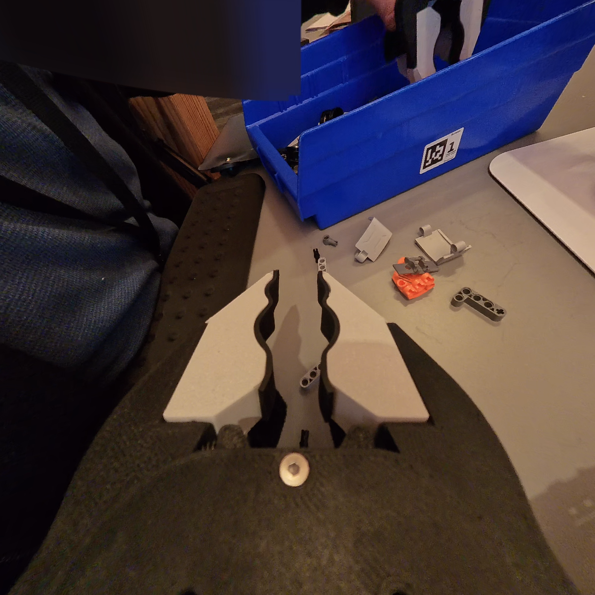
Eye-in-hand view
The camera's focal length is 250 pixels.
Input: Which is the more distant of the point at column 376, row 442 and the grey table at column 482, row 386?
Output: The grey table at column 482, row 386, I'd say.
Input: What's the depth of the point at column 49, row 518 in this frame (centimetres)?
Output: It's roughly 15.1 centimetres from the lens.
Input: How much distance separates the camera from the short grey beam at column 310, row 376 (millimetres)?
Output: Estimated at 182 millimetres.
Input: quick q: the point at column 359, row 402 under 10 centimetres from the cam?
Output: Yes
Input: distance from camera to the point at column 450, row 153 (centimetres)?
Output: I'd estimate 25.0 centimetres.
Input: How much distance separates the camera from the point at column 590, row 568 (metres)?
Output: Close to 0.110 metres.
